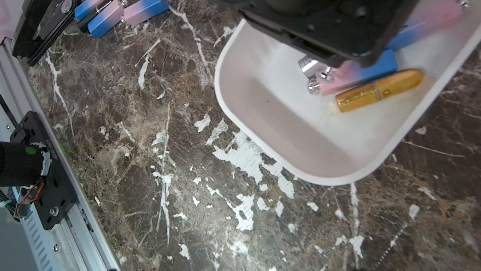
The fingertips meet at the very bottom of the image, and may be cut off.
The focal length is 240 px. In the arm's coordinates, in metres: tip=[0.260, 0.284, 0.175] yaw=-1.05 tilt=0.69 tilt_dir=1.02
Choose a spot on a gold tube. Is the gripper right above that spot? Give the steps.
Gold tube: pixel (365, 95)
Spot straight below the gripper: (293, 197)
Gap right in the picture ~ 0.071 m
Gap up in the picture ~ 0.094 m
Picture right, in the arm's axes = (cos(yaw), sin(yaw)) = (cos(-1.05), sin(-1.05)) = (0.498, -0.867)
Picture up, in the arm's axes = (-sin(yaw), cos(yaw)) = (0.867, 0.498)
Move = gap right * picture right + gap up * picture up = 0.071 * (0.498, -0.867) + 0.094 * (0.867, 0.498) = (0.117, -0.015) m
Goal = tip + move = (0.260, 0.284) + (0.117, -0.015) = (0.377, 0.269) m
Distance to move = sqrt(0.117**2 + (-0.015)**2) = 0.118 m
Lined up (within 0.02 m)? 0.118 >= 0.02, so no
